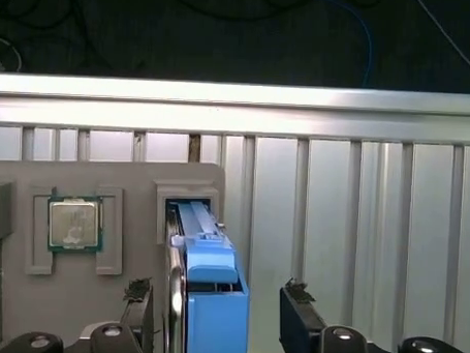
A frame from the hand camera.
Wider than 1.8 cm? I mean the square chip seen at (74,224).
yes
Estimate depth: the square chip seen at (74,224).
It's 27.2 cm away.
